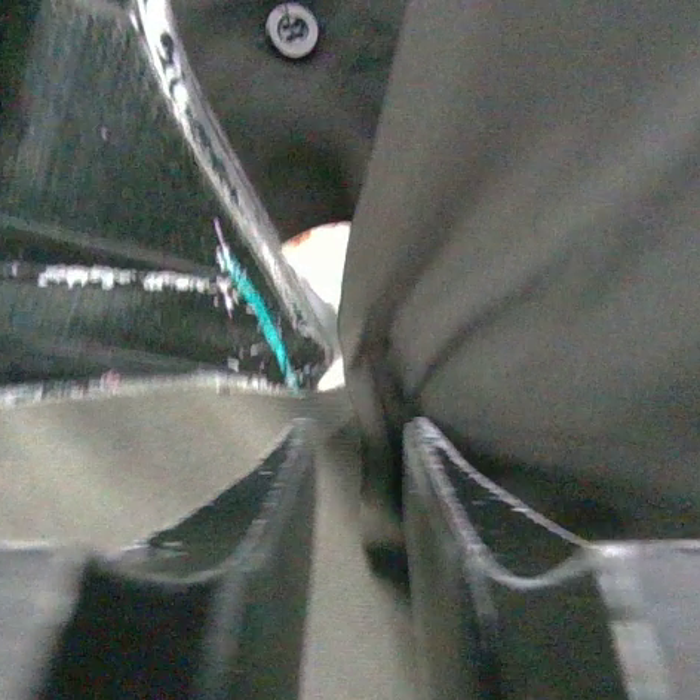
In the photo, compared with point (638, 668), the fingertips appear higher.
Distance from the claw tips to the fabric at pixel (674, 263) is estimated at 3 inches.
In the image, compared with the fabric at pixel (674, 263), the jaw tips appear lower.
